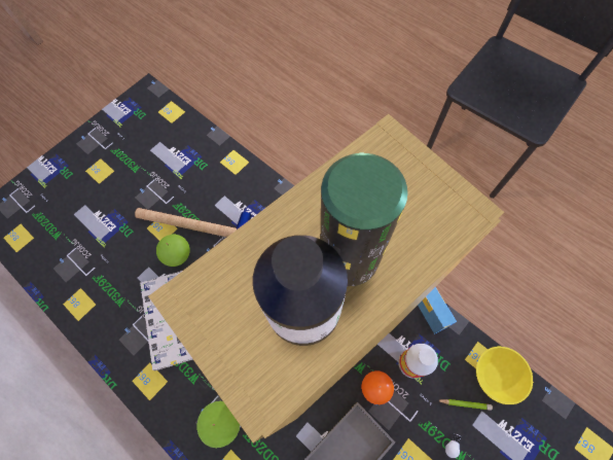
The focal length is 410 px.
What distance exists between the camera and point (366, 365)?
34.31 inches

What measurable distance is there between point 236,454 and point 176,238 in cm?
46.6

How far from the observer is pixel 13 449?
571 millimetres

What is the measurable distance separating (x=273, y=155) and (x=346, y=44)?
86.1 centimetres

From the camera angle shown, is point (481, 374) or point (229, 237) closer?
point (229, 237)

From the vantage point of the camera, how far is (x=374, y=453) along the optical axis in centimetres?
80.4

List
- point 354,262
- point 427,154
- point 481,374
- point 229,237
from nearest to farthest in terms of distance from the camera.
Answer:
point 354,262 < point 229,237 < point 427,154 < point 481,374

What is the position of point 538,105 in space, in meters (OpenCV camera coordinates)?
(0.928, -0.498, 1.668)

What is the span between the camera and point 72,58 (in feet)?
8.03

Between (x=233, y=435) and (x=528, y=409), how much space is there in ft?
1.92

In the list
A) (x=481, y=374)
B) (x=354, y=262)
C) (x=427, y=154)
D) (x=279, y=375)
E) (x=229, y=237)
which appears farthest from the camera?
(x=481, y=374)

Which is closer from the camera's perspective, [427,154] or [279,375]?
[279,375]

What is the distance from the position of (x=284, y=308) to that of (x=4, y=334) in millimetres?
855

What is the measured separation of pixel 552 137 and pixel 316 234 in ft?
7.30

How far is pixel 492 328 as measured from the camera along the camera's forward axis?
1777 millimetres

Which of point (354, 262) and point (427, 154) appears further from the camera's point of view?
point (427, 154)

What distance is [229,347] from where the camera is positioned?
13.61 inches

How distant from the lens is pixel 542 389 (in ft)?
2.78

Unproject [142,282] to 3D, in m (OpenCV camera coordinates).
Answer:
(-0.374, 0.120, 0.938)

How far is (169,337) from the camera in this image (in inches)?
34.97

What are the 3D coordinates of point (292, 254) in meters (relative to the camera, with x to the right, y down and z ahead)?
(-0.008, 0.014, 0.241)

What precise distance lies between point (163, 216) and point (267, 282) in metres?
0.80

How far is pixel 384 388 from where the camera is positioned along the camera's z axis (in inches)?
31.48
